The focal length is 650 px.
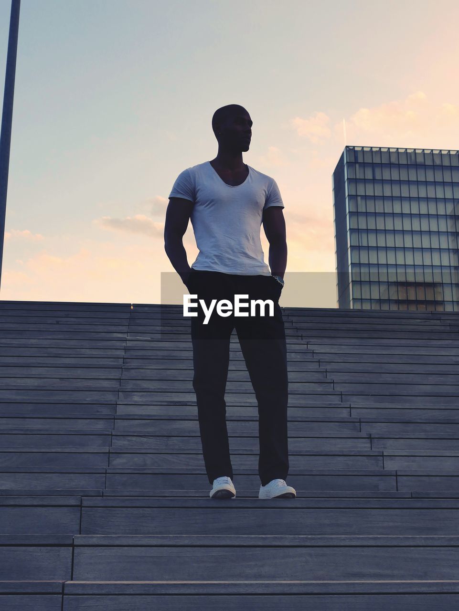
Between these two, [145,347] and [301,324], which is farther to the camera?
[301,324]

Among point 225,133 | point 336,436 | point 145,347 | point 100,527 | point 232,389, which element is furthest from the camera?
point 145,347

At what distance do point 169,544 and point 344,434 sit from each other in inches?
85.8

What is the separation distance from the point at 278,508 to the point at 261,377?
19.9 inches

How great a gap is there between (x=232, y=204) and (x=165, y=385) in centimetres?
266

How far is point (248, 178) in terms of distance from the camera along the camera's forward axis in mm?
2760

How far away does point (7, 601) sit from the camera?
1808mm

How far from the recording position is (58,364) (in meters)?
5.47

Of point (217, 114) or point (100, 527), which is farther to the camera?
point (217, 114)

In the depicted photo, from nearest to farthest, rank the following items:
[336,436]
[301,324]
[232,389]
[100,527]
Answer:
1. [100,527]
2. [336,436]
3. [232,389]
4. [301,324]

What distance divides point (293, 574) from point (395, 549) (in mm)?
340

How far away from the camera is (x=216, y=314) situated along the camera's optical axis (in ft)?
8.40

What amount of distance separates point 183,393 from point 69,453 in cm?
135

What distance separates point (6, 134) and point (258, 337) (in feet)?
22.3

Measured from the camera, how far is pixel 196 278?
2605mm

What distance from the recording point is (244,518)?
2.21 metres

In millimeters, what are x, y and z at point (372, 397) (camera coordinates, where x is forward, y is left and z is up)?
(4945, -1084, -702)

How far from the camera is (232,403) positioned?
455 cm

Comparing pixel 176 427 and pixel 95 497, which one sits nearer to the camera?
pixel 95 497

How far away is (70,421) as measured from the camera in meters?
4.21

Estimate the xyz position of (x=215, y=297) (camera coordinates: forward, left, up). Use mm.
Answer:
(2566, 55, 31)

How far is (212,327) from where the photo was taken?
8.38 ft

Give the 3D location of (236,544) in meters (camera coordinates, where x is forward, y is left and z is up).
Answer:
(2.03, -0.02, -0.74)
